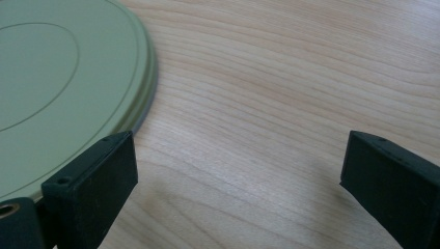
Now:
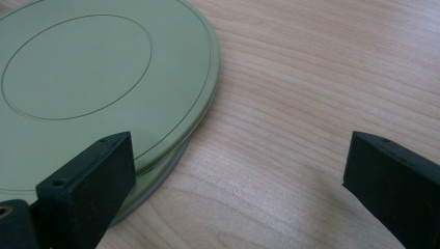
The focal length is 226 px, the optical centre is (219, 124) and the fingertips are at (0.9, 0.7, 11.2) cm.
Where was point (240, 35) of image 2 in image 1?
[200, 17]
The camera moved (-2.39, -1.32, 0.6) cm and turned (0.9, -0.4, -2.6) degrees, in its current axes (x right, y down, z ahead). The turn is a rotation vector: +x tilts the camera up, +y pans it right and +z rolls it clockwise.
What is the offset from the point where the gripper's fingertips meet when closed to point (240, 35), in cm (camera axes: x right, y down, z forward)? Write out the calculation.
Same point in image 1: (200, 17)
Lens distortion: small
Corrected for the turn = (200, 17) rotated by (-0.9, 0.4, 2.6) degrees = (206, 21)
Parallax in x = 206 - 240 = -34 px
Pixels from centre = 206 - 219 = -13 px
Depth = (focal length * move right - pixels from centre * move ahead) / parallax = (226 * (-2.39) - (-13) * 0.6) / (-34) = (-540.14 - (-7.8)) / (-34) = -532.34 / (-34) = 15.7 cm
Right of the camera = (x - centre x) * depth / focal length = (240 - 219) * 15.7 / 226 = 1.5 cm
Down from the camera = (y - centre y) * depth / focal length = (35 - 124) * 15.7 / 226 = -6.2 cm
Offset = (right, down, depth) - fingertips = (1.5, -6.2, 15.7) - (0.9, 0.7, 11.2) = (0.6, -6.9, 4.5) cm
Would the fingertips close on that exact spot? no
